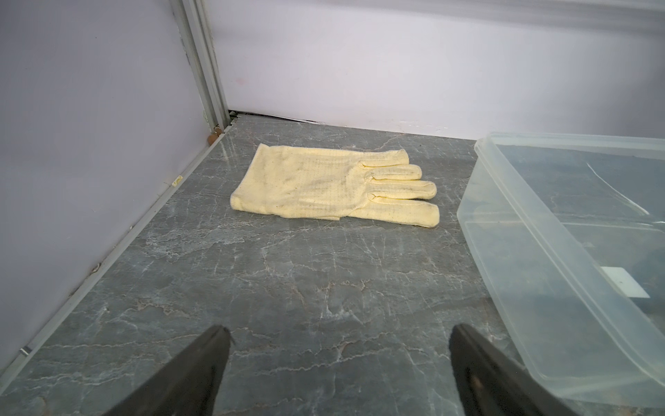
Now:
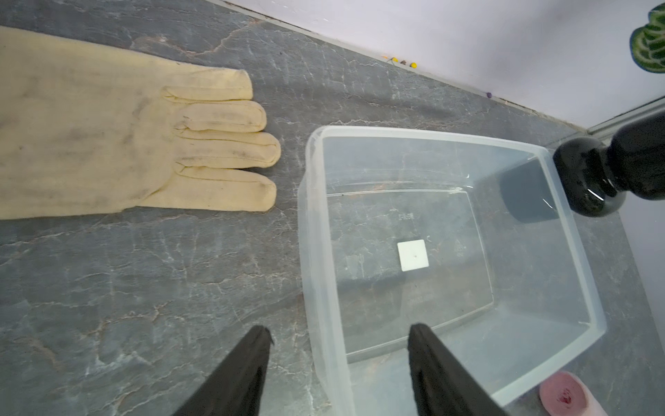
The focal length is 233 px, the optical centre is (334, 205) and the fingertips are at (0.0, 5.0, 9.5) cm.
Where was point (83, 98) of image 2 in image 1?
[321, 169]
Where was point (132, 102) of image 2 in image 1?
[343, 168]
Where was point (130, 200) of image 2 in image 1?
[346, 209]
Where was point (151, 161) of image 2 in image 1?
[355, 192]
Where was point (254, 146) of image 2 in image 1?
[417, 185]
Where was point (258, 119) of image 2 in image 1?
[417, 171]
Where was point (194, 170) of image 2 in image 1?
[380, 199]
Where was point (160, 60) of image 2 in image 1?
[355, 152]
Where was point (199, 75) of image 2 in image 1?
[377, 155]
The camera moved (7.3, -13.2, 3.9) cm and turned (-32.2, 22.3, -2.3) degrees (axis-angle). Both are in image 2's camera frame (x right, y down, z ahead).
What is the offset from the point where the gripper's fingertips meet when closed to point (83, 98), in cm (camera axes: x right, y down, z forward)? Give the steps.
In image 1: (321, 169)
Lens distortion: small
With the camera's turn undone = (321, 169) rotated by (32.2, -22.3, 2.3) degrees = (204, -20)
Shift in x = 204 − 83 = 121 px
Pixels from centre = 204 − 334 = -130 px
Depth = (focal length × move right − pixels from centre × move ahead) ÷ shift = (233 × 7.3 − (-130) × 3.9) ÷ 121 = (1700.9 − (-507)) ÷ 121 = 2207.9 ÷ 121 = 18.2 cm
Right of the camera ≈ -19.6 cm
Down from the camera ≈ -7.9 cm
Offset = (right, down, depth) − fingertips = (-19.6, -7.9, 18.2) − (0.0, 5.0, 9.5) = (-19.6, -12.9, 8.7) cm
Between the fingers? no
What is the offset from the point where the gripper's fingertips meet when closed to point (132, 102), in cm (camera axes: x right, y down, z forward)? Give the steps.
In image 1: (343, 168)
Lens distortion: small
With the camera's turn undone = (343, 168) rotated by (32.2, -22.3, 2.3) degrees = (239, -13)
Shift in y = -13 − 102 = -115 px
Pixels from centre = -13 − 205 = -218 px
Depth = (focal length × move down − pixels from centre × move ahead) ÷ shift = (233 × (-13.2) − (-218) × 3.9) ÷ (-115) = (-3075.6 − (-850.2)) ÷ (-115) = -2225.4 ÷ (-115) = 19.4 cm
Right of the camera ≈ -16.8 cm
Down from the camera ≈ -8.1 cm
Offset = (right, down, depth) − fingertips = (-16.8, -8.1, 19.4) − (0.0, 5.0, 9.5) = (-16.8, -13.1, 9.9) cm
Between the fingers? no
